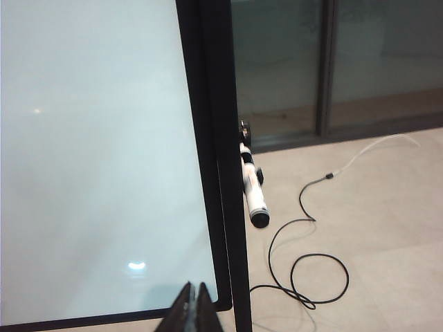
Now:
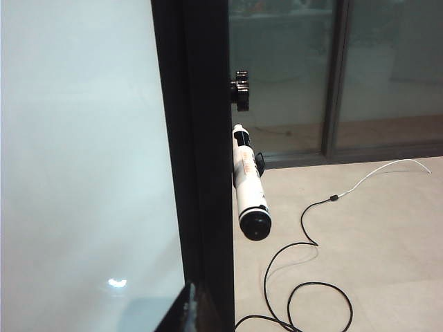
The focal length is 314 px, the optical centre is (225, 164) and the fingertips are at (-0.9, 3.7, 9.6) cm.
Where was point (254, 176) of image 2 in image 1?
[258, 187]
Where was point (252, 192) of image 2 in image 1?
[256, 199]
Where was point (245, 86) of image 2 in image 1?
[247, 132]
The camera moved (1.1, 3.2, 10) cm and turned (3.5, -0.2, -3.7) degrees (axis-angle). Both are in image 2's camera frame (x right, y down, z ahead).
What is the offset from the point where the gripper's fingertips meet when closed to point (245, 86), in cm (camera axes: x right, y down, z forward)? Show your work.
Match in image 1: (247, 132)
Lens distortion: small
With the camera's turn undone = (247, 132) rotated by (-3.5, 0.2, 3.7) degrees = (249, 153)
Disparity in y = 153 - 86 = 67 px
Pixels from centre = 153 - 164 = -11 px
Depth = (focal length · move down - pixels from centre · move ahead) / disparity = (314 · 3.2 - (-11) · 10) / 67 = (1004.8 - (-110)) / 67 = 1114.8 / 67 = 16.6 cm
Right of the camera = (x - centre x) · depth / focal length = (245 - 225) · 16.6 / 314 = 1.1 cm
Down from the camera = (y - centre y) · depth / focal length = (86 - 164) · 16.6 / 314 = -4.1 cm
Offset = (right, down, depth) - fingertips = (1.1, -4.1, 16.6) - (-0.9, 3.7, 9.6) = (2.0, -7.8, 7.0) cm
Would closing now pinch that exact spot? no
